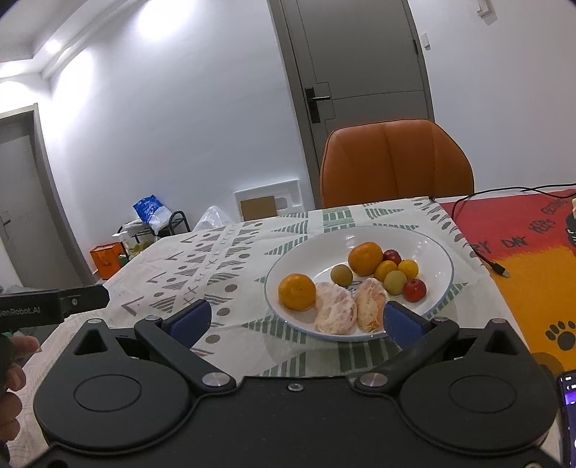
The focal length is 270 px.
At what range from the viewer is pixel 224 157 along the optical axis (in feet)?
5.76

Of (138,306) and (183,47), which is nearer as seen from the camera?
(138,306)

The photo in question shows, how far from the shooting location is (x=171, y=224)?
6.042 ft

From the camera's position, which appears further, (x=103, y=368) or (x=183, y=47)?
(x=183, y=47)

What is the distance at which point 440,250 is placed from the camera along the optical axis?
27.6 cm

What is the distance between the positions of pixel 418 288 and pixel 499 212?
0.32 m

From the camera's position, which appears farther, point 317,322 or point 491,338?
point 317,322

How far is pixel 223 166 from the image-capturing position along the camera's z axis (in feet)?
5.85

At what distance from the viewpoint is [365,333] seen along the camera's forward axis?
0.23 m

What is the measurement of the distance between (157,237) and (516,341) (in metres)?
2.18

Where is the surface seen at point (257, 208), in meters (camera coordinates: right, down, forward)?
(-0.262, -0.196, 1.820)

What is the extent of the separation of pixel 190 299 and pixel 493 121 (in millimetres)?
1217

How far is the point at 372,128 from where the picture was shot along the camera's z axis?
30.53 inches

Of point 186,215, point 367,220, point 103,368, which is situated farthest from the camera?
point 186,215

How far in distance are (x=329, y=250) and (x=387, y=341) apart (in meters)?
0.16

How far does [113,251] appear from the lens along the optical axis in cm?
204.1

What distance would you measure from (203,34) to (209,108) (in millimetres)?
569

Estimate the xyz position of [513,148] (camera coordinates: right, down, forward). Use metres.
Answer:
(0.826, -0.340, 0.726)

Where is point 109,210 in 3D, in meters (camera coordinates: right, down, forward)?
(-1.711, -0.255, 2.044)

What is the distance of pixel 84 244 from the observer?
7.140 feet

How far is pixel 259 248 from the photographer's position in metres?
0.46

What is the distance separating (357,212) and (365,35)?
147.6 cm

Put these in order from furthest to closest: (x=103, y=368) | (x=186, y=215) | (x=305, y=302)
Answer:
1. (x=186, y=215)
2. (x=305, y=302)
3. (x=103, y=368)
